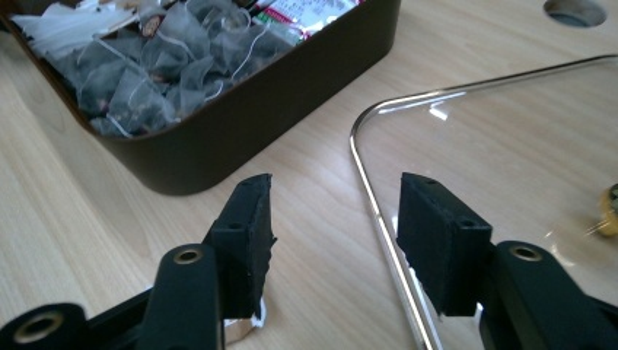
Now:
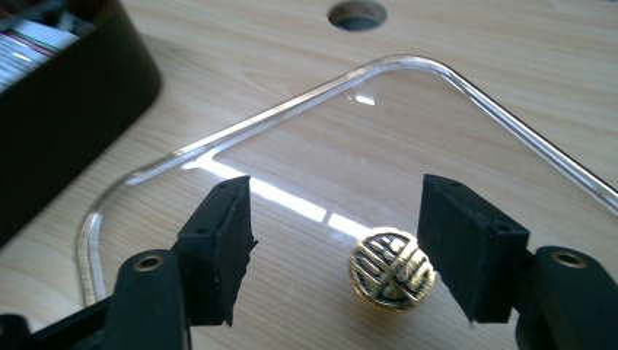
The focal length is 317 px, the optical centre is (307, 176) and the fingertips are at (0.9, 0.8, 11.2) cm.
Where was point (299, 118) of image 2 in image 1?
[519, 90]
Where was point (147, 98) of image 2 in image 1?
[386, 48]
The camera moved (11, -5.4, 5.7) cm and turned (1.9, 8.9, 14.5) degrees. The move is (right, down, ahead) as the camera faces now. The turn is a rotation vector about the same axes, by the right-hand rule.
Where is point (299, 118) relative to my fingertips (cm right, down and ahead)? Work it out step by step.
Same point in image 1: (519, 90)
Lens distortion: small
Corrected for the turn = (519, 90) rotated by (-1.9, -8.9, -14.5) degrees = (429, 67)
Parallax in x = 429 - 299 = 130 px
Pixels from centre = 429 - 307 = 122 px
Depth = (focal length * move right - pixels from centre * move ahead) / parallax = (317 * 11 - 122 * 5.7) / 130 = (3487 - 695.4) / 130 = 2791.6 / 130 = 21.5 cm
Right of the camera = (x - centre x) * depth / focal length = (299 - 307) * 21.5 / 317 = -0.5 cm
Down from the camera = (y - centre y) * depth / focal length = (118 - 176) * 21.5 / 317 = -3.9 cm
From the fingertips = (right, down, depth) - fingertips = (-0.5, -3.9, 21.5) - (0.9, 0.8, 11.2) = (-1.4, -4.7, 10.3) cm
If I closed now, would that point be between the fingertips? no
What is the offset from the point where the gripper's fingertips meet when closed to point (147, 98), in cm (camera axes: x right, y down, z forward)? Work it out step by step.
Same point in image 1: (386, 48)
Lens distortion: small
Corrected for the turn = (386, 48) rotated by (-1.9, -8.9, -14.5) degrees = (303, 53)
Parallax in x = 303 - 147 = 156 px
Pixels from centre = 303 - 307 = -4 px
Depth = (focal length * move right - pixels from centre * move ahead) / parallax = (317 * 11 - (-4) * 5.7) / 156 = (3487 - (-22.8)) / 156 = 3509.8 / 156 = 22.5 cm
Right of the camera = (x - centre x) * depth / focal length = (147 - 307) * 22.5 / 317 = -11.4 cm
Down from the camera = (y - centre y) * depth / focal length = (98 - 176) * 22.5 / 317 = -5.5 cm
From the fingertips = (right, down, depth) - fingertips = (-11.4, -5.5, 22.5) - (0.9, 0.8, 11.2) = (-12.3, -6.3, 11.3) cm
If I closed now, would that point be between the fingertips? no
